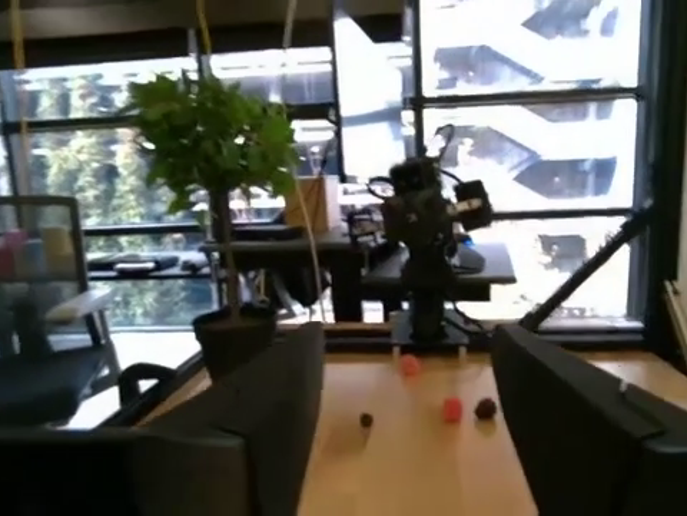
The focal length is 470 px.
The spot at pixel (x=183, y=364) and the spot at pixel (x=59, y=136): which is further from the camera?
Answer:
The spot at pixel (x=59, y=136)
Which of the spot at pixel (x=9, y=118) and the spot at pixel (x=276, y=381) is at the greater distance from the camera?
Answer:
The spot at pixel (x=9, y=118)
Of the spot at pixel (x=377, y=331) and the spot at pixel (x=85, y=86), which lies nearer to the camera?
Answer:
The spot at pixel (x=377, y=331)
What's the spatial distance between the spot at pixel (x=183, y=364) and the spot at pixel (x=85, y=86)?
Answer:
About 10.1 ft
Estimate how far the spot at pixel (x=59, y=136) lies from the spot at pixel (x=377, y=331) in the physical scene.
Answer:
About 10.7 ft
